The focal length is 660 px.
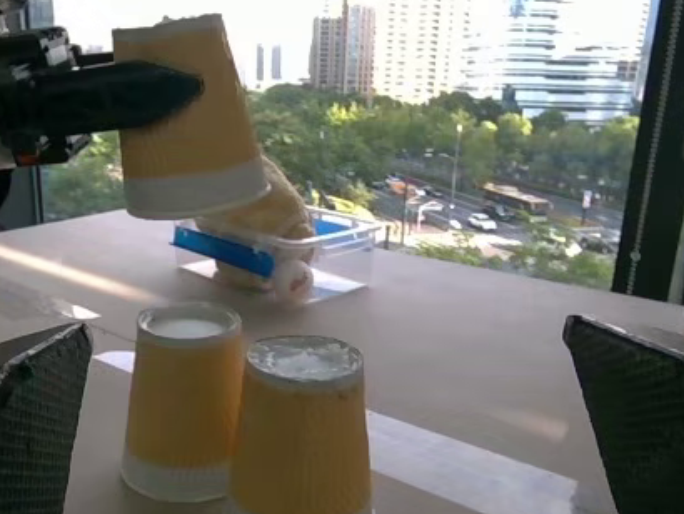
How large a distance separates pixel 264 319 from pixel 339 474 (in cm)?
26.1

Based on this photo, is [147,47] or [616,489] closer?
[616,489]

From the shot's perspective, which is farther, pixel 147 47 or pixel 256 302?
pixel 256 302

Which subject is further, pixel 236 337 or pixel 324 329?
pixel 324 329

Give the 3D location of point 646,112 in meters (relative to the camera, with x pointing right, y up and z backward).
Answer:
(0.369, 0.176, -0.849)

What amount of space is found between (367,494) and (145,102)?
0.208m

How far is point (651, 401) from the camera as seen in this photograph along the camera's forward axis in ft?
0.277

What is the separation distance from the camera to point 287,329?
1.720 feet

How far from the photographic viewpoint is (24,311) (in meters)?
0.541

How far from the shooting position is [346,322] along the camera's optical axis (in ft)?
1.779

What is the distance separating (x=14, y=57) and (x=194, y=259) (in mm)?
417

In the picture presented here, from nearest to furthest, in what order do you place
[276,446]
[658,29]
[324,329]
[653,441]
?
1. [653,441]
2. [276,446]
3. [324,329]
4. [658,29]

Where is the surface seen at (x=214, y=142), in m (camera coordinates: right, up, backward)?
(-0.062, 0.055, -0.316)

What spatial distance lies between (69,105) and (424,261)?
49.0 cm

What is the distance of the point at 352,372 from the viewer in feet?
0.956

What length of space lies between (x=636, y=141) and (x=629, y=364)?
33.61 inches

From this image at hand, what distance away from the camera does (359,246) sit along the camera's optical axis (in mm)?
631

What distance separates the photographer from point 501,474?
0.355m

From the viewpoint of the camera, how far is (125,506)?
308 mm

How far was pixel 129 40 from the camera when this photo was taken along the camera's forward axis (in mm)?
297

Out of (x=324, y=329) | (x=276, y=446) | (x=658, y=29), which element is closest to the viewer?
(x=276, y=446)

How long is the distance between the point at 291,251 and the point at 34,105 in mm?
318

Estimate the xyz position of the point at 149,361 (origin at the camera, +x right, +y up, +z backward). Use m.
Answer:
(-0.094, -0.051, -0.314)
